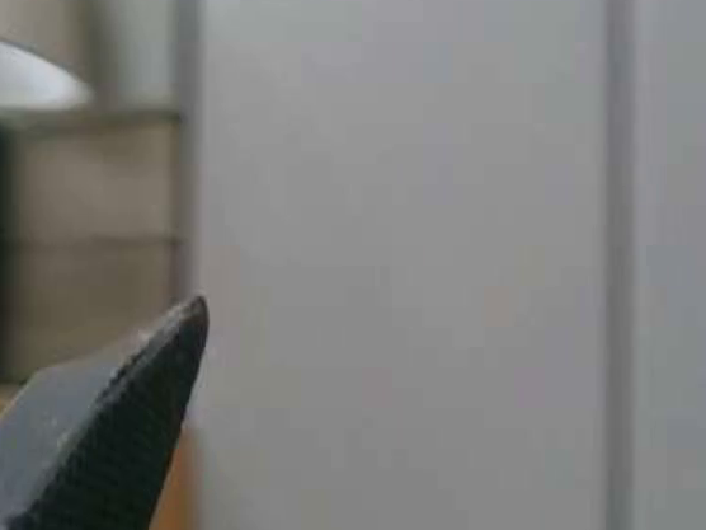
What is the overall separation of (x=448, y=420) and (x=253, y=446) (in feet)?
0.69

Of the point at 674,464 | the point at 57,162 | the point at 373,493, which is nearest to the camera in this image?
the point at 674,464

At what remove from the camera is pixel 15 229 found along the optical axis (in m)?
0.84

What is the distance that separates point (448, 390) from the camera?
53.2cm

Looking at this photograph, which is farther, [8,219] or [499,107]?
[8,219]

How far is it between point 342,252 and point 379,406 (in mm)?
112

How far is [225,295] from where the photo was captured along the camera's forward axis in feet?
2.13

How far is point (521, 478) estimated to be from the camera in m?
0.50

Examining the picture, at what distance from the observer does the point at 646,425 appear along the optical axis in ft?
1.50

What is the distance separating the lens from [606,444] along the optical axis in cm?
47.1

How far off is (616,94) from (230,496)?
467 mm

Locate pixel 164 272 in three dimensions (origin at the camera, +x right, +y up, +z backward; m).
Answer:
(-0.207, -0.007, -0.713)

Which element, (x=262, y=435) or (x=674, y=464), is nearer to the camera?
(x=674, y=464)

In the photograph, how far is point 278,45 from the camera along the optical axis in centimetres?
64.3

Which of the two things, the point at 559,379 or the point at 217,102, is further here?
the point at 217,102

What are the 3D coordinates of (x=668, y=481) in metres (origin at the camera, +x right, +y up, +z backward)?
(0.245, -0.126, -0.450)

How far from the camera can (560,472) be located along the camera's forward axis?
488 millimetres

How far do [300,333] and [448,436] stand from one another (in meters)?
0.17

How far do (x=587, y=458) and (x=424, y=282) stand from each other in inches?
6.94

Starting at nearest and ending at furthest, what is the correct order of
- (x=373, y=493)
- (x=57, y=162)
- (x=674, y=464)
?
(x=674, y=464) → (x=373, y=493) → (x=57, y=162)

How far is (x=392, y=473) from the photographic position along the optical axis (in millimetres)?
556

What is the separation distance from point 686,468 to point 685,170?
6.76 inches

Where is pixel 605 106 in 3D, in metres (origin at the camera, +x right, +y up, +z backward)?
(0.199, 0.095, -0.472)
